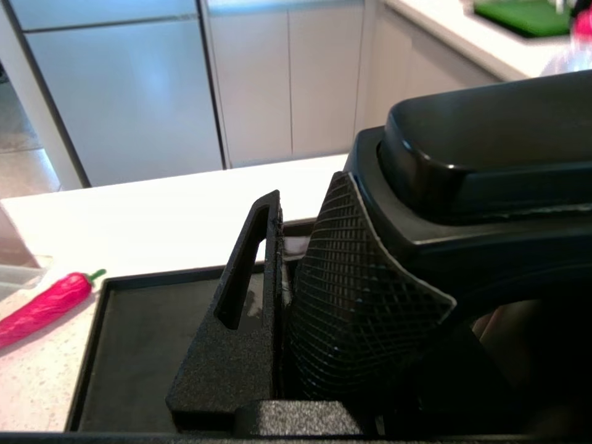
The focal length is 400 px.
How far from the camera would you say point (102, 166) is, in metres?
1.8

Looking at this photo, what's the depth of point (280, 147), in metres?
2.0

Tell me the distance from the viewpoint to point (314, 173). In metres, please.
0.6

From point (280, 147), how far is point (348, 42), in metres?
0.6

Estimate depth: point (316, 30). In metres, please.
1.6

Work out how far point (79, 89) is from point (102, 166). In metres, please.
0.4

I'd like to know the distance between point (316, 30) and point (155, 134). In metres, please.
0.8

